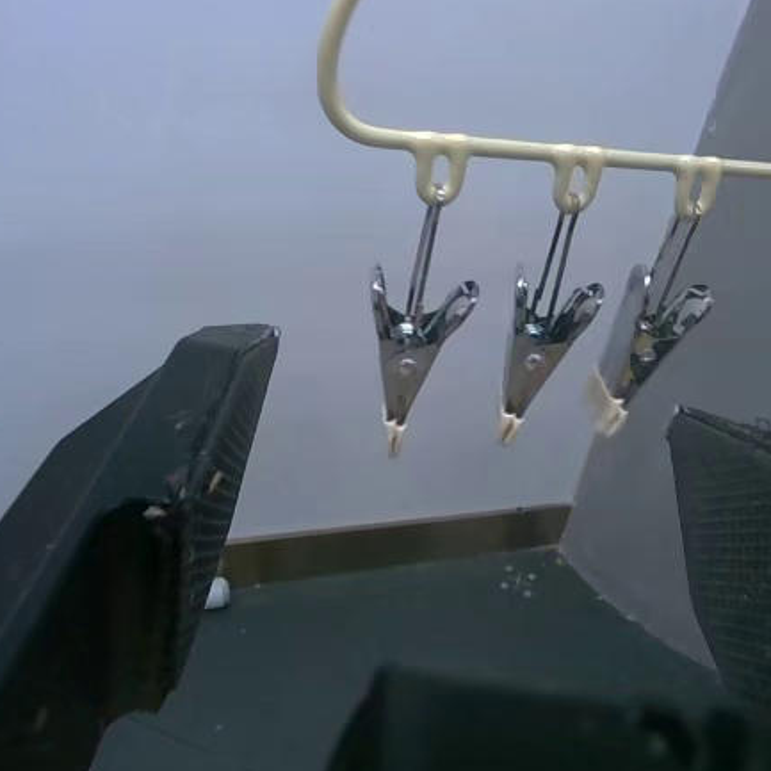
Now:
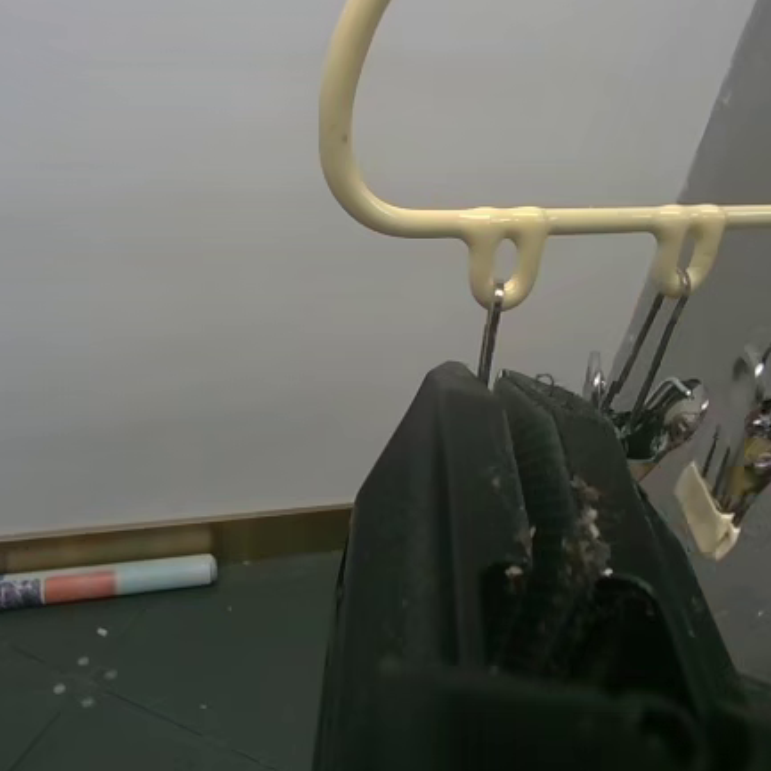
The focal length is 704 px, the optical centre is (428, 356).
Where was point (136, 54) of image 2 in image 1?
[156, 92]
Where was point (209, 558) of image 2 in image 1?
[222, 581]
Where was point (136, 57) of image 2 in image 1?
[156, 95]
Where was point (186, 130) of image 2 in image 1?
[202, 163]
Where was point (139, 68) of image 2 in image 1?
[159, 105]
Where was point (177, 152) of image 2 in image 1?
[193, 183]
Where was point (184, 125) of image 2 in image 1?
[200, 158]
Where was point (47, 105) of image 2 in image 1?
[73, 141]
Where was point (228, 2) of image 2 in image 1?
[243, 43]
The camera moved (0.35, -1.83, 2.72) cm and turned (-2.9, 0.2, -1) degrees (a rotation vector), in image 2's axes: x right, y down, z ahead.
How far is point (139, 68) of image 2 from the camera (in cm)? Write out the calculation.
Same point in image 1: (159, 105)
Lens distortion: small
Without the rotation = (159, 105) rotated by (2.9, -0.2, 1) degrees = (156, 59)
Parallax in x = 156 − 139 = 17 px
Pixels from centre = 156 − 428 = -272 px
Depth = (focal length × move right − pixels from centre × move ahead) ÷ parallax = (704 × 0.35 − (-272) × 2.72) ÷ 17 = (246.4 − (-739.84)) ÷ 17 = 986.24 ÷ 17 = 58.0 cm
